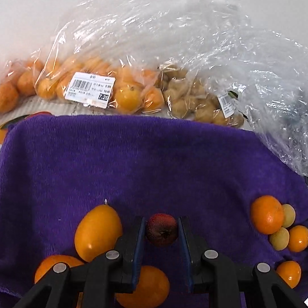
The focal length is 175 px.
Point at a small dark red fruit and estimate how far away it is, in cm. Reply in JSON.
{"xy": [162, 230], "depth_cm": 11.1}
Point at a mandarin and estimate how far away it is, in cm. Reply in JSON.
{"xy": [267, 214], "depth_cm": 14.5}
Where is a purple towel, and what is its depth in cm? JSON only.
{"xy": [135, 162], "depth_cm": 16.0}
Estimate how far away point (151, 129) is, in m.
0.154
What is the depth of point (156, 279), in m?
0.095
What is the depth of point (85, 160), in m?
0.142
